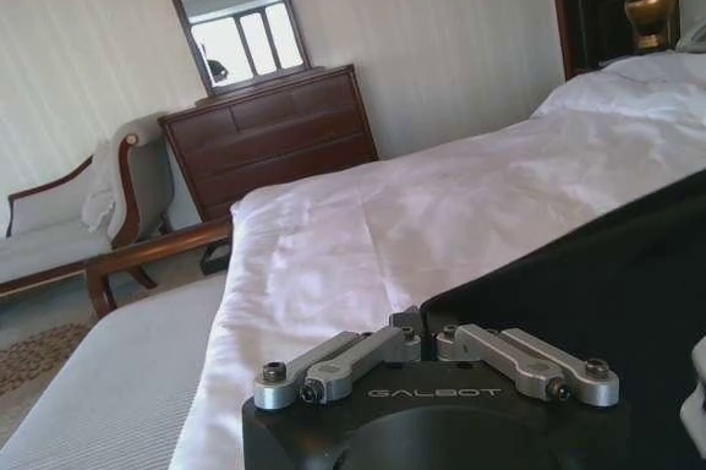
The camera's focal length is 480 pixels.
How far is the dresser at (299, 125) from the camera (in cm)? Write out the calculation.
True span ≈ 112.2 cm
Opposite edges: (183, 170), (363, 102)
Apparent span = √((363 − 183)² + (170 − 102)²) = 192 px
Depth = focal length × true span ÷ apparent span = 480 × 112.2 ÷ 192 = 280.5 cm
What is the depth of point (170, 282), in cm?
269.1
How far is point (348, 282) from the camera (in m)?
0.784
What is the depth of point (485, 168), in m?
1.164
